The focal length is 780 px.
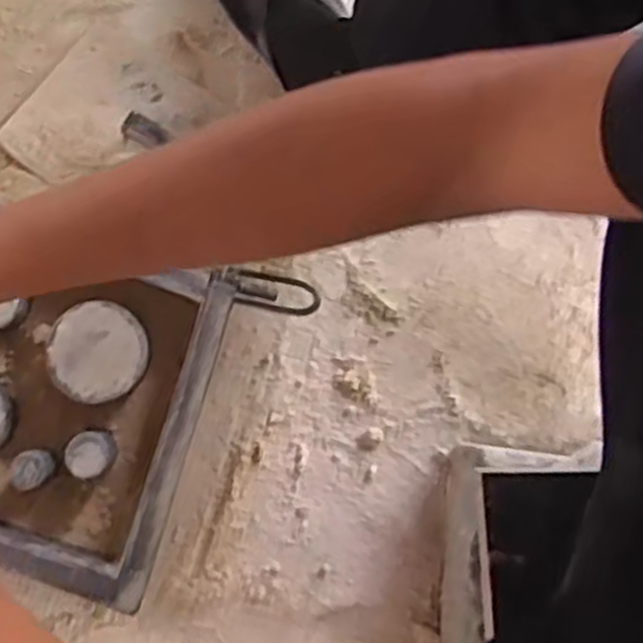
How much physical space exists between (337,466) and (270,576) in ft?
0.347

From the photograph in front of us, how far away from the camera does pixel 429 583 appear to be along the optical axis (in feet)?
2.401

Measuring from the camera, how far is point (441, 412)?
74.2 cm

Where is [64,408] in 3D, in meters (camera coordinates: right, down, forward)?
(-0.205, 0.067, 0.620)

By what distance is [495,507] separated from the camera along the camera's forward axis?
570 millimetres

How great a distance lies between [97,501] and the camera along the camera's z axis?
623 millimetres

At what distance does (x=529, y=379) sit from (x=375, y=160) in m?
0.476

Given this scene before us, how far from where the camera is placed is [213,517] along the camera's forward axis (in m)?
0.707

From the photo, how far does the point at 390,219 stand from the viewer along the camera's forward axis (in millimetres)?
357

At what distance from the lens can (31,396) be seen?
61.8 cm

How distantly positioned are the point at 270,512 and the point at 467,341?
23.2 centimetres

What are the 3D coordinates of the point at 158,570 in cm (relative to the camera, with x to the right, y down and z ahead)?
(-14.0, 20.3, 69.2)

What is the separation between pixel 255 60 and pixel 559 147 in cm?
51.4

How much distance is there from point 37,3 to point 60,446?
1.436 ft

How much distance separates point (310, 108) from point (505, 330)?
0.474 meters

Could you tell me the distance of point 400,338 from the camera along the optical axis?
0.744 metres

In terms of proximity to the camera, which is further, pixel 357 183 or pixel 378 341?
pixel 378 341

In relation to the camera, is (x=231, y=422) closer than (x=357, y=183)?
No

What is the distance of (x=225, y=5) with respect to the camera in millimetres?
755

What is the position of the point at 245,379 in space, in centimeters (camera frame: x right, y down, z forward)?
(-7.1, 4.9, 72.3)
